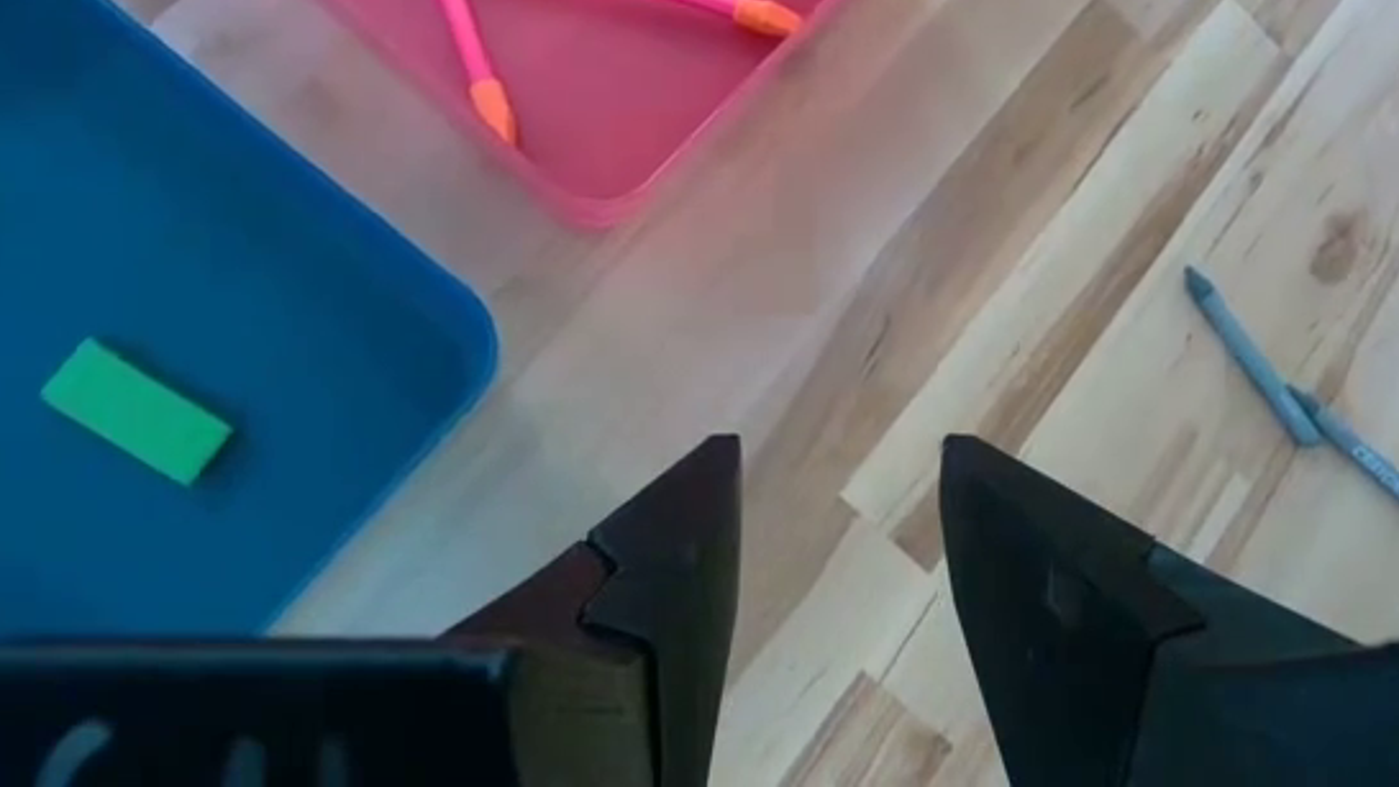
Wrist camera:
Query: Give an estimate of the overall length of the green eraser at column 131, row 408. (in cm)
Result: 4.8
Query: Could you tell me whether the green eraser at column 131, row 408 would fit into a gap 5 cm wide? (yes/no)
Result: yes
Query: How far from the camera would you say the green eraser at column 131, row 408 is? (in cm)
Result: 23.6
